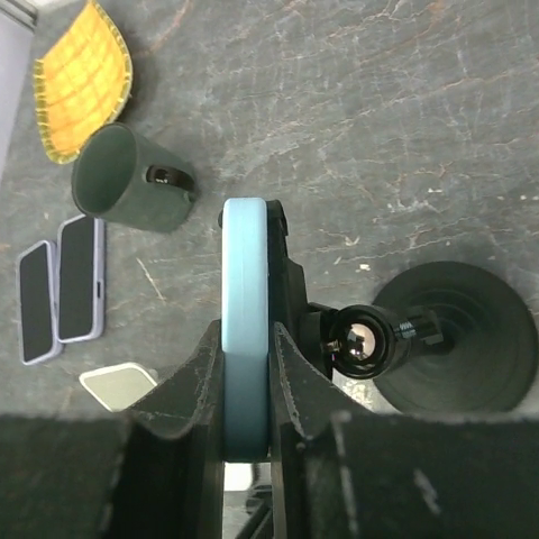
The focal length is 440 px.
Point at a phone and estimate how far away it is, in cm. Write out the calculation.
Position in the image: (40, 345)
Endpoints: (34, 245), (42, 362)
Size in the image = sqrt((42 - 34)**2 + (362 - 245)**2) = 117 px
Physical size ~ 15.4 cm
Distance = focal length * physical size / size in the image = 440 * 15.4 / 117 = 57.9 cm
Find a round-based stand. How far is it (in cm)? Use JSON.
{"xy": [483, 367], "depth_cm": 27.5}
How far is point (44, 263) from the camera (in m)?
0.556
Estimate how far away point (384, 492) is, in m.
0.034
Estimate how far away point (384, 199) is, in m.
0.343
